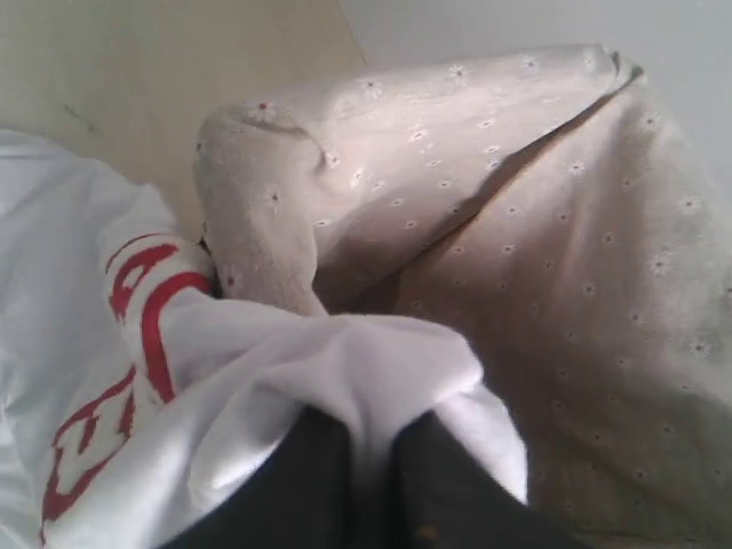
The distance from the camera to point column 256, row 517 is 7 centimeters.
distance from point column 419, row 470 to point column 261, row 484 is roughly 2 centimeters
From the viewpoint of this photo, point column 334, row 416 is 9 centimeters away.
